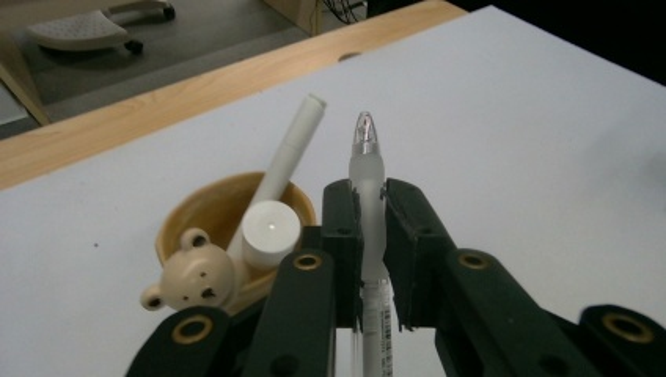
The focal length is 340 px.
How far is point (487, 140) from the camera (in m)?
0.329
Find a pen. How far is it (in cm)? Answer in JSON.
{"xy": [366, 162], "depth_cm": 10.1}
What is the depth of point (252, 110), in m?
0.342
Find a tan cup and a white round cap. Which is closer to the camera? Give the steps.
Tan cup: pixel (211, 209), depth ≈ 18.6 cm
White round cap: pixel (270, 223), depth ≈ 14.5 cm
Compare the depths: 14.5 < 18.6
Closer: white round cap
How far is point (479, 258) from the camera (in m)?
0.071
